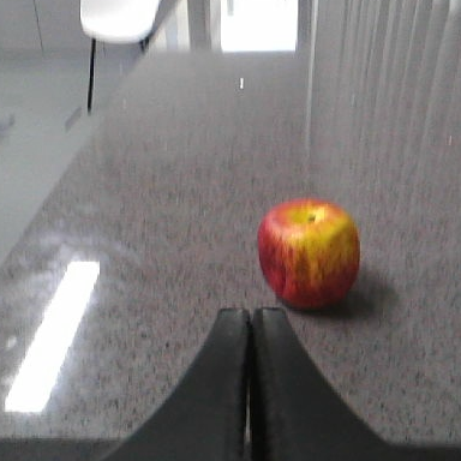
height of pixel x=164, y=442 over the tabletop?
0.208 meters

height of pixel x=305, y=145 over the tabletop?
0.000 meters

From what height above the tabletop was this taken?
0.270 meters

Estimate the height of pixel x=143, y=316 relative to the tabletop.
0.000 meters

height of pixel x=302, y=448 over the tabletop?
0.208 meters

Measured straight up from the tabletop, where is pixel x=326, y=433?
0.206 meters

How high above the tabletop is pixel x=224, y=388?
0.204 meters

